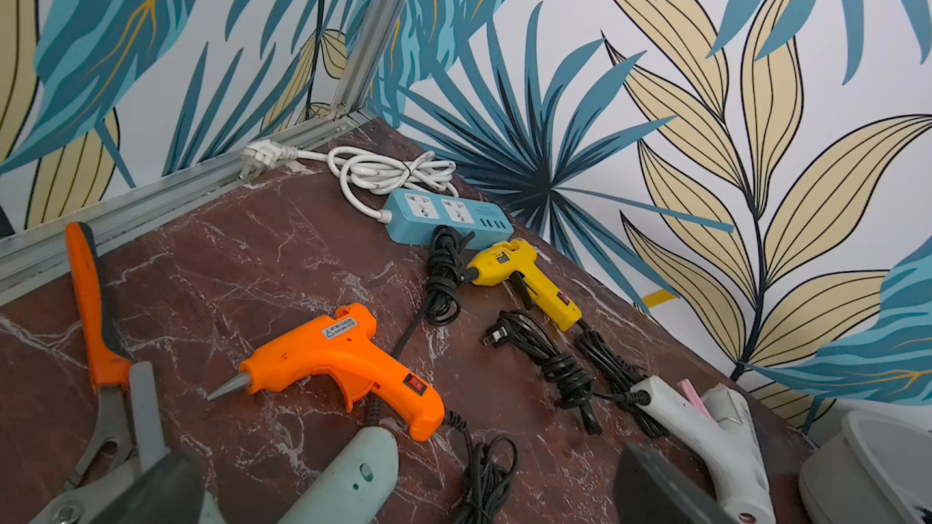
Question: If you reflected this image in a mirror held along its side edge, would the reflection show the yellow glue gun located at [506, 260] to the right or left of the orange glue gun located at [328, 346]?
Options: right | left
Answer: left

Question: If this picture were rotated 90 degrees counterclockwise, which of the orange glue gun located at [328, 346] or the blue power strip would be further left?
Options: the blue power strip | the orange glue gun
Answer: the blue power strip

Question: Swiping the orange glue gun located at [328, 346] toward the gripper: right or left, from the camera's view?
Options: right | left
Answer: right

Question: If a printer prints this photo starting from its top edge, which of the blue power strip or the orange glue gun located at [328, 346] gets printed first?
Options: the orange glue gun | the blue power strip
Answer: the blue power strip

Question: Would a leftward sideways sweep of the gripper, in the camera's view, be the direction that could clip the yellow glue gun located at [506, 260]?
Options: no | yes
Answer: no

Question: If a robot cleared objects in order of distance from the camera, farthest first, would the orange glue gun located at [328, 346] be cleared before the blue power strip?
Options: yes | no
Answer: no

